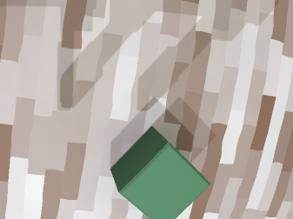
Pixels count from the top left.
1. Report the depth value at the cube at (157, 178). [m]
0.200
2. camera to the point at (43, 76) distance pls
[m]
0.213
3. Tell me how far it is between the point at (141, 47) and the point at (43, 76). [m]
0.070
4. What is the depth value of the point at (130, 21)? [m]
0.221
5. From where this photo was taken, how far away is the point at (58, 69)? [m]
0.215
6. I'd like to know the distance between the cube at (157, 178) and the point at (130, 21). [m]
0.105
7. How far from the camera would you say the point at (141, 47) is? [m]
0.226
